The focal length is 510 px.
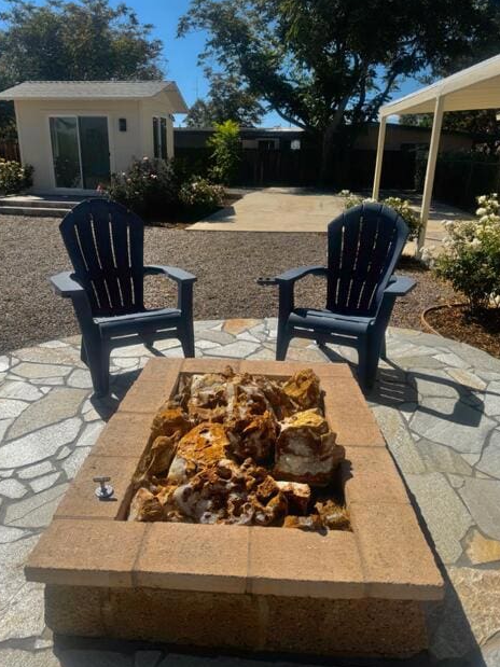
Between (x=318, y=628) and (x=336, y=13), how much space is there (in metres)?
16.9

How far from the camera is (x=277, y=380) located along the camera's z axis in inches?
96.7

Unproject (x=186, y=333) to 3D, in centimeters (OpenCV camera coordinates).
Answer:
(-40, 0, 321)

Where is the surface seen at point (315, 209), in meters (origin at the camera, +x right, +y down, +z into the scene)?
(1.58, -3.01, 12.39)

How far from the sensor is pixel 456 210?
42.0ft

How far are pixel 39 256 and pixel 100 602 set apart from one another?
624 cm

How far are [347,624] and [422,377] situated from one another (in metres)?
2.13

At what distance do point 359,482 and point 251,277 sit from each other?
446 centimetres

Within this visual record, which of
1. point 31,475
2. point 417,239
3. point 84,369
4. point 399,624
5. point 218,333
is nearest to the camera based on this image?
point 399,624

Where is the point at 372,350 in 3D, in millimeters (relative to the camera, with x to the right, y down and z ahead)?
(723, 102, 3016)

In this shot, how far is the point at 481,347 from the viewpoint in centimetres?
395

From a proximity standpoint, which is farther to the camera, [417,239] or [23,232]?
[23,232]

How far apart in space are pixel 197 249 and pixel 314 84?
1295 centimetres

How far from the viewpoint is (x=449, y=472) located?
238cm

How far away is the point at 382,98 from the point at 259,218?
11024 mm

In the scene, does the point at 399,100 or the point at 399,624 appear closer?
the point at 399,624

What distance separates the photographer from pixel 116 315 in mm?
3533

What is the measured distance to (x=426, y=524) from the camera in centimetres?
204

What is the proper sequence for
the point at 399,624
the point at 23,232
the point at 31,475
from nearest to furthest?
the point at 399,624
the point at 31,475
the point at 23,232

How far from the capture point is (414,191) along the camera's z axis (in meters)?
18.3

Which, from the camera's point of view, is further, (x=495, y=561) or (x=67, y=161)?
(x=67, y=161)

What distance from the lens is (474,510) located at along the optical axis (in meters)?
2.13

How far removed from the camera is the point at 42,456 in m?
2.43
